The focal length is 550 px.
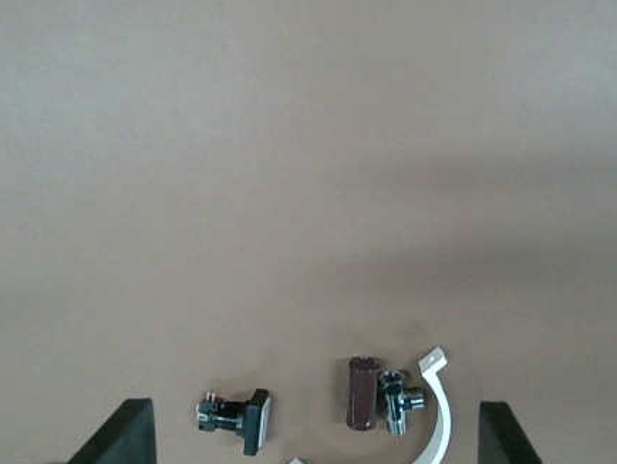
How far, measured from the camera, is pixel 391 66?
468mm

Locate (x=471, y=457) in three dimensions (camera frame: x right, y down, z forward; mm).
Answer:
(163, 225, 541)

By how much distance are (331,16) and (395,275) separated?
234 millimetres

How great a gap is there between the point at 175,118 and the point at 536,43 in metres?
0.320

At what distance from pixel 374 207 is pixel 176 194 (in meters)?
0.173

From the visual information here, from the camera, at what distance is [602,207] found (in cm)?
49.4

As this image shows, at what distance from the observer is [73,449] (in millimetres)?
532

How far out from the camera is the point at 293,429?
53.2cm

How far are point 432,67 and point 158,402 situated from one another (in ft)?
1.288

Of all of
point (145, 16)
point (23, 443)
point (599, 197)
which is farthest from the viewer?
point (23, 443)

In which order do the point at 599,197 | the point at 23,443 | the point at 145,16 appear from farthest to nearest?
the point at 23,443
the point at 599,197
the point at 145,16

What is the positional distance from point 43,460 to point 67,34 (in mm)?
384

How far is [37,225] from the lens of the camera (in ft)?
1.611

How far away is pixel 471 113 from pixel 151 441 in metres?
0.405

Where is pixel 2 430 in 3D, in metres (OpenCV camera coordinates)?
(-0.280, 0.182, 0.527)

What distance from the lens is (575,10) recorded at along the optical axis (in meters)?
0.461

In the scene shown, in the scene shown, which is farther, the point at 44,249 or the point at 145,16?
the point at 44,249

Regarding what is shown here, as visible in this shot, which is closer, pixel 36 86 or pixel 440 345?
pixel 36 86

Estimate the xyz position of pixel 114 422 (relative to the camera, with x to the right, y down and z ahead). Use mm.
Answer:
(-47, 46, 138)

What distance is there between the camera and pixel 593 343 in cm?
52.0

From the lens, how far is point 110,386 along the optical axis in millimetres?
521

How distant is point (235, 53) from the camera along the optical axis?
18.31 inches

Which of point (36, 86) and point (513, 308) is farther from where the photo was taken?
point (513, 308)
